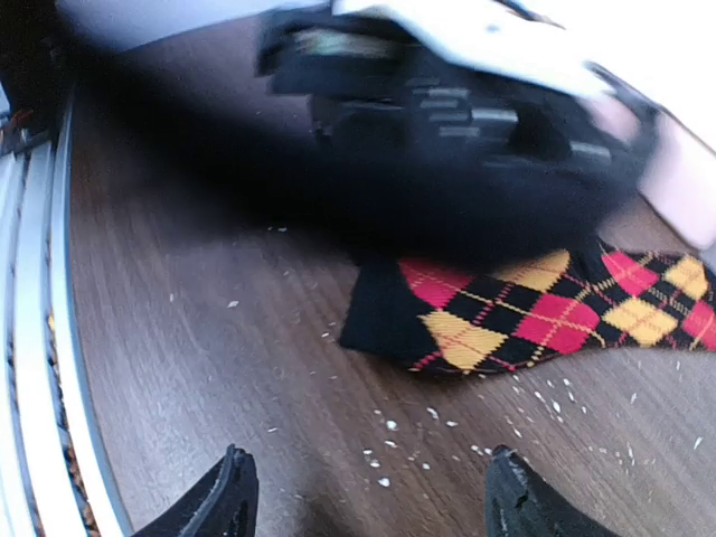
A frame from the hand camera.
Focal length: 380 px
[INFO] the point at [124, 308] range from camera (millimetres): 168
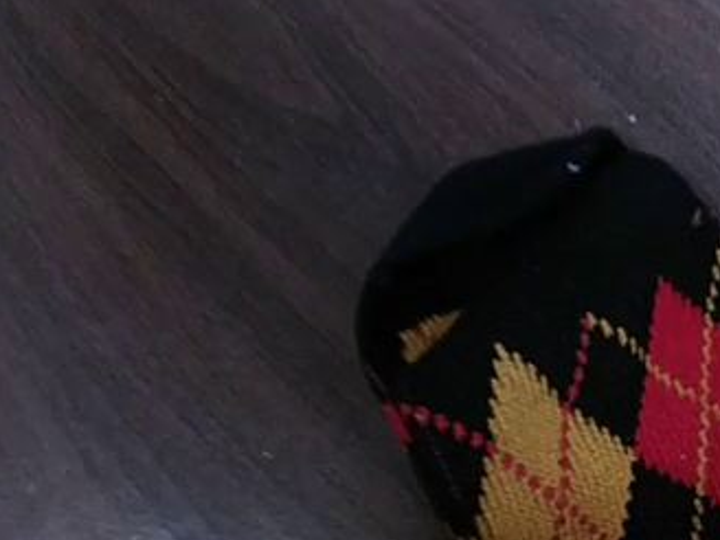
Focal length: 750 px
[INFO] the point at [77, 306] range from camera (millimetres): 174
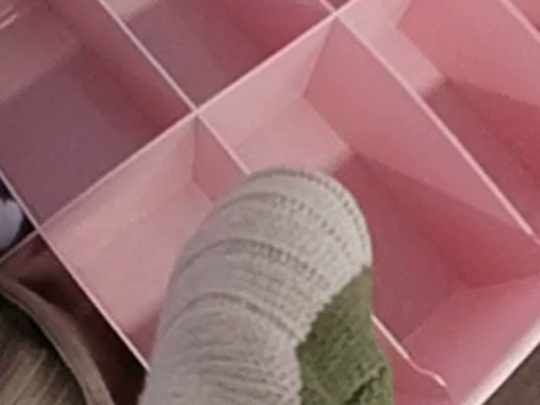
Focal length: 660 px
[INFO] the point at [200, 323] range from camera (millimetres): 82
